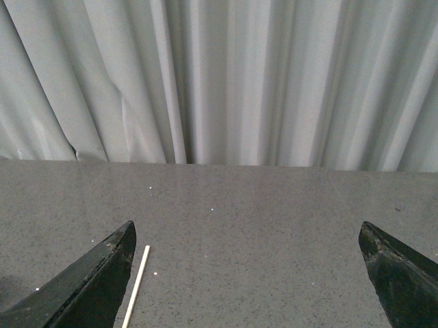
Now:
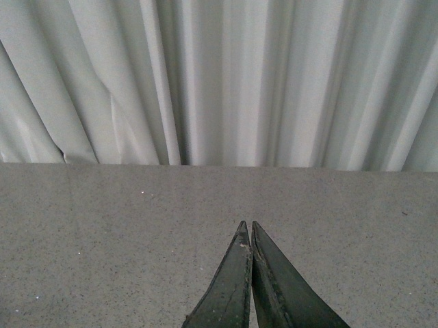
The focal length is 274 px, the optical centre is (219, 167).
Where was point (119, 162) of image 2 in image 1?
[128, 160]
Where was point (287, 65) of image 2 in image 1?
[287, 69]
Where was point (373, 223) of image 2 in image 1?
[367, 217]
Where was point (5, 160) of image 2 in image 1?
[21, 157]
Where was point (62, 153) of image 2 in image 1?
[75, 151]
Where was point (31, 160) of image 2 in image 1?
[46, 158]
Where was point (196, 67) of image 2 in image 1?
[202, 71]
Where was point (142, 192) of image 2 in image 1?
[150, 187]
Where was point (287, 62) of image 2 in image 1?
[287, 67]
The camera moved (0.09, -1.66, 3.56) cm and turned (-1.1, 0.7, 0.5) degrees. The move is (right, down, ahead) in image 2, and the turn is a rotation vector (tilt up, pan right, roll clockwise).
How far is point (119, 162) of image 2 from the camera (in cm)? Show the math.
Match in image 1: (128, 160)
Lens distortion: small
Without the rotation = (128, 160) rotated by (1.1, -0.7, -0.5) degrees = (124, 156)
Disparity in y = 156 - 162 = -6 px, too small to triangulate
Depth ~ 68.9 cm
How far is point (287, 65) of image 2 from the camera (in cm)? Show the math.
Match in image 1: (287, 69)
Lens distortion: small
Without the rotation = (287, 69) rotated by (1.1, -0.7, -0.5) degrees = (283, 63)
Disparity in x = 283 - 287 = -4 px, too small to triangulate
Depth ~ 58.1 cm
